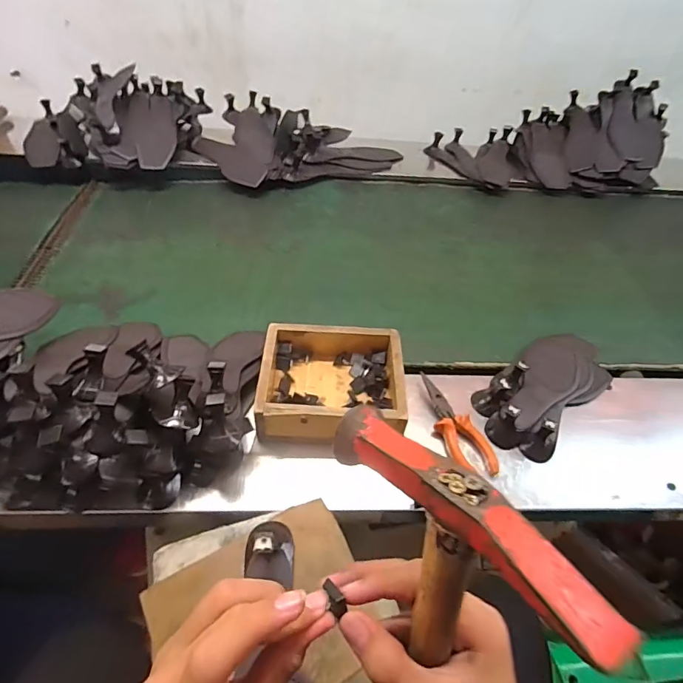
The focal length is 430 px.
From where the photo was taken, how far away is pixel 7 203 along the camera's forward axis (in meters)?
0.85

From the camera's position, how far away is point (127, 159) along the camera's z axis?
935 mm

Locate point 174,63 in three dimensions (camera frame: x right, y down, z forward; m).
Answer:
(-0.609, -1.015, 1.587)

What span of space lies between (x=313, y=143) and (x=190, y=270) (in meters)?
0.44

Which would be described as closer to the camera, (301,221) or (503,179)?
(301,221)

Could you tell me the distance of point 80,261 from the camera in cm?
80.1

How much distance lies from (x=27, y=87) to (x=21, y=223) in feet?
3.81

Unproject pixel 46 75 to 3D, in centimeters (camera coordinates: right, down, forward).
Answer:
(-107.7, -96.9, 158.4)

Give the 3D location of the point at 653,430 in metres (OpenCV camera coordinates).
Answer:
(0.418, 0.120, 0.583)

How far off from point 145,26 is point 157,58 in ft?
0.33

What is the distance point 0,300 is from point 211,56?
1449 millimetres

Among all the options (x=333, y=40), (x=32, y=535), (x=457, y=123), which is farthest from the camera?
(x=457, y=123)

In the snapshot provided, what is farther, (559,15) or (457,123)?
(559,15)

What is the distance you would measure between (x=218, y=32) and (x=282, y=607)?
1.87 metres

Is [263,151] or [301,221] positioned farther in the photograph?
[263,151]

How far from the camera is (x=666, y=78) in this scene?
2085 millimetres

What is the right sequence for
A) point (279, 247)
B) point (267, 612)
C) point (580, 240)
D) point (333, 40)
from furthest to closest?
point (333, 40) → point (580, 240) → point (279, 247) → point (267, 612)

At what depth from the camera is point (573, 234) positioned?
0.96 meters

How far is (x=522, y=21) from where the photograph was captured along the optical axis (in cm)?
157.6

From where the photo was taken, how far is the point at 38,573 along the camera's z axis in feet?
3.49

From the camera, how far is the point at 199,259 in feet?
2.65

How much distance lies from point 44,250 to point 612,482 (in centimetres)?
99.8

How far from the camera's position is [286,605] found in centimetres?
18.9
